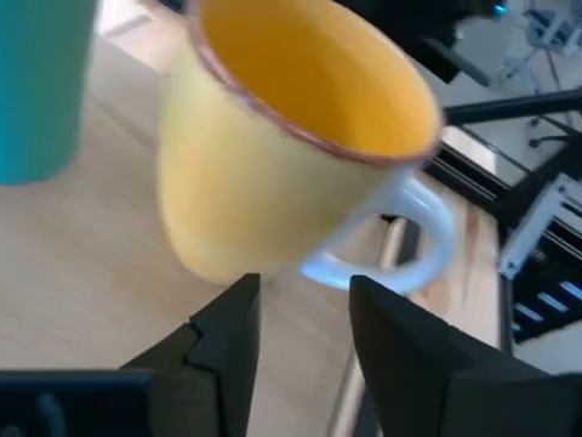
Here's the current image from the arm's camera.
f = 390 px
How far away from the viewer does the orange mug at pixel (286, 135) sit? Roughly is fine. 4 in
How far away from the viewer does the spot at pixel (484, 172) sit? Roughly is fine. 24 in
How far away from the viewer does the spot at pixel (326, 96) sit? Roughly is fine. 6 in
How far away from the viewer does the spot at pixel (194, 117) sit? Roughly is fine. 4 in
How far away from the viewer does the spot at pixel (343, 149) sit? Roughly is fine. 4 in
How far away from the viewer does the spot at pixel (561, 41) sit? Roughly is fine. 122 in
